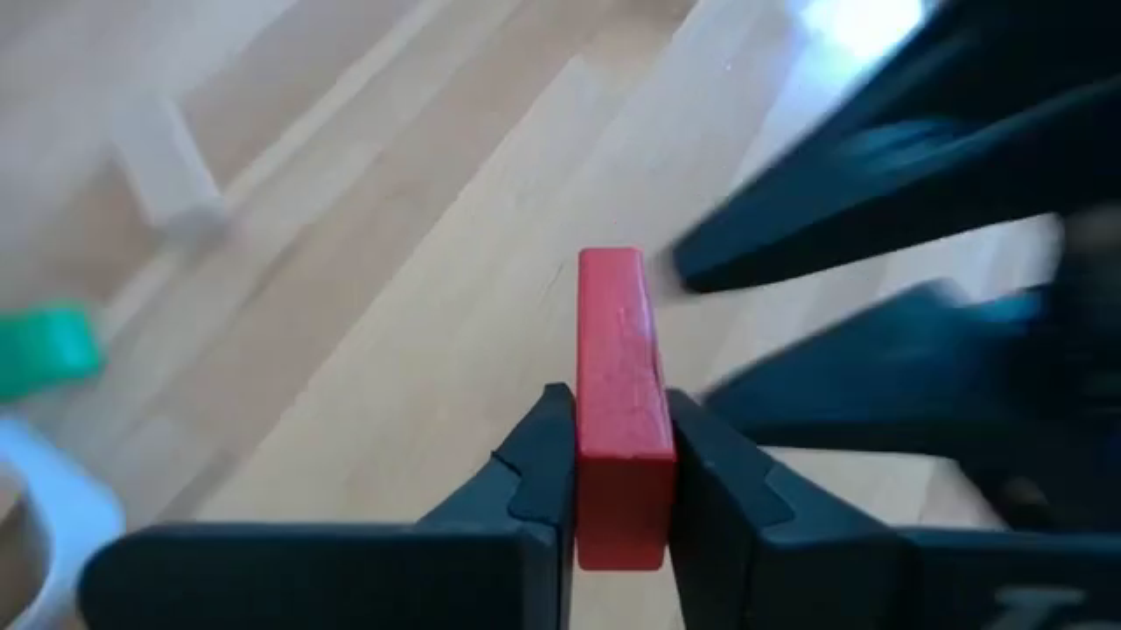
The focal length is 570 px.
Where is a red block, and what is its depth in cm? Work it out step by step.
Pixel: (620, 403)
Edge pixels: (574, 408), (667, 410)
Size in the image = sqrt((667 - 574)**2 + (410 - 408)**2) = 93 px
Real size ~ 1.4 cm
Depth = focal length * real size / size in the image = 570 * 1.4 / 93 = 8.6 cm
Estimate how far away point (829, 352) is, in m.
0.133
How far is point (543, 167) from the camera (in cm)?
36.1
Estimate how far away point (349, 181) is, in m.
0.316
